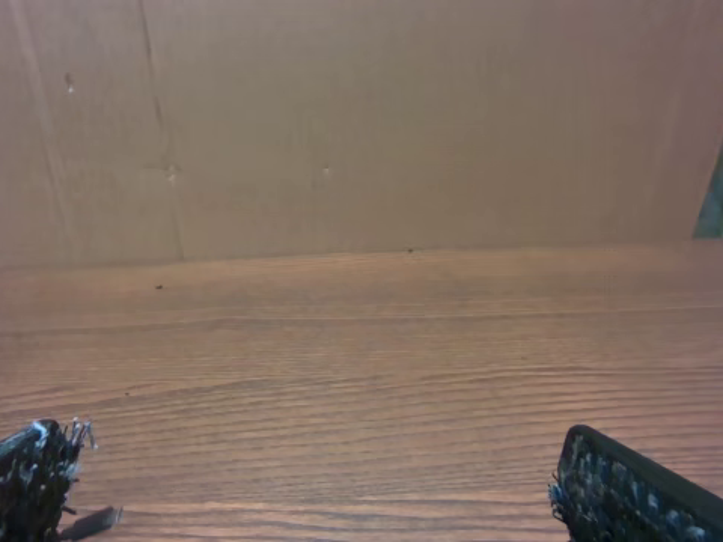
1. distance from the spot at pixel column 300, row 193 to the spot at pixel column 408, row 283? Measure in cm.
17.6
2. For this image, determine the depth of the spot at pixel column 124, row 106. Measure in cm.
54.7
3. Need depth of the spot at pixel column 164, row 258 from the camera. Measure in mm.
629
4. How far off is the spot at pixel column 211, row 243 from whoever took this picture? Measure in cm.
62.4
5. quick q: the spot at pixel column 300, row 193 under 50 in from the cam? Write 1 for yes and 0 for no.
1
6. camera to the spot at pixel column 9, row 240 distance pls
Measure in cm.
60.3
